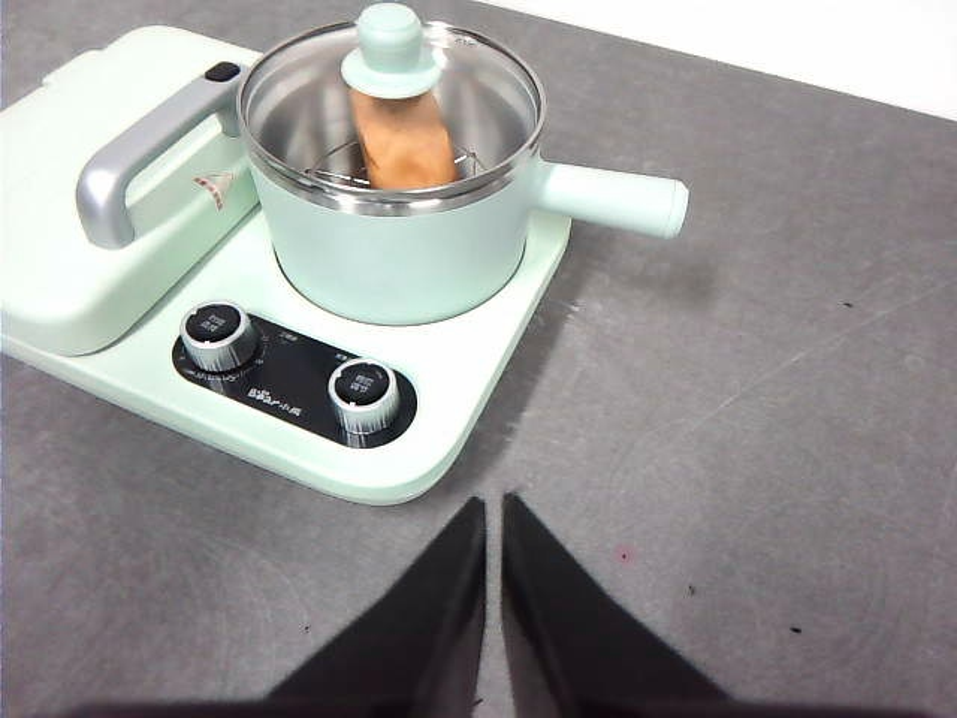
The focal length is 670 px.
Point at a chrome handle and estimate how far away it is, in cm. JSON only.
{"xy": [144, 157], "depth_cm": 34.4}
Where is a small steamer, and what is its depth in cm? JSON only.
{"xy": [391, 240], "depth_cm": 32.1}
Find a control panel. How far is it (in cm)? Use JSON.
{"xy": [292, 383], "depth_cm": 34.5}
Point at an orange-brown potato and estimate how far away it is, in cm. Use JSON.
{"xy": [399, 138], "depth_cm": 34.6}
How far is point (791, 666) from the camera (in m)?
0.328
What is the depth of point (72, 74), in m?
0.446
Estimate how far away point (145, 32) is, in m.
0.480
